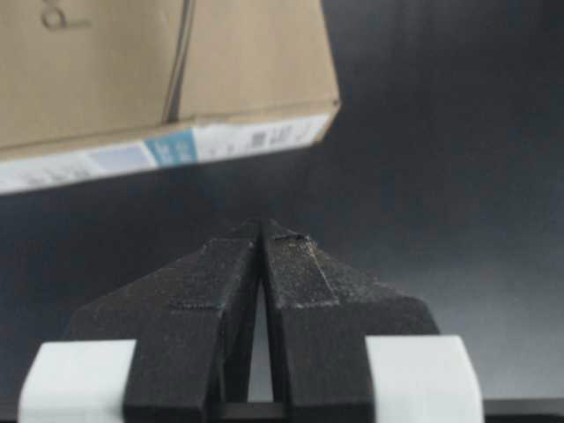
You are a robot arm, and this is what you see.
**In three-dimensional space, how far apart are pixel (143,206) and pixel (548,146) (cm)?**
20.2 cm

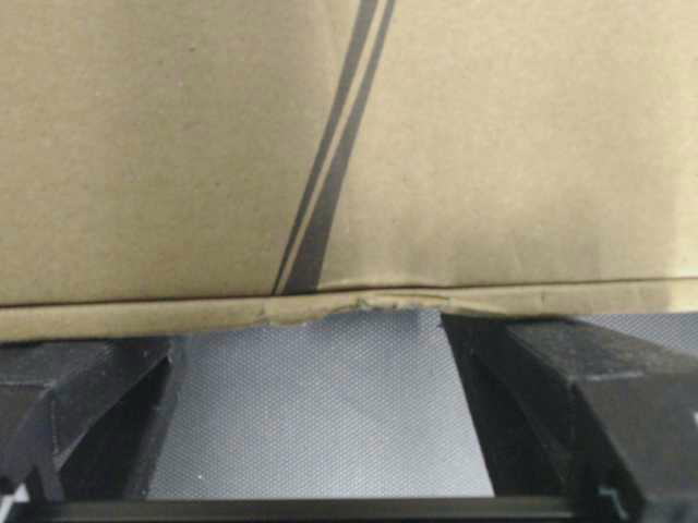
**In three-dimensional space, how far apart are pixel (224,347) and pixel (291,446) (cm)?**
2.5 cm

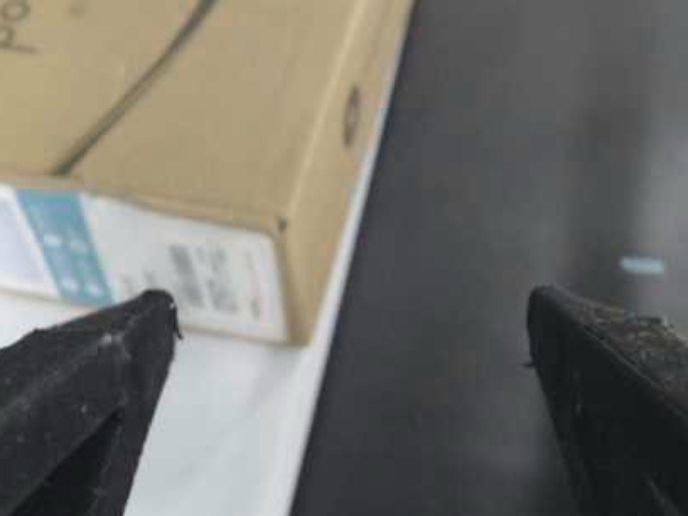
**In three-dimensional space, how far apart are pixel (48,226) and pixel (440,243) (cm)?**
15.6 cm

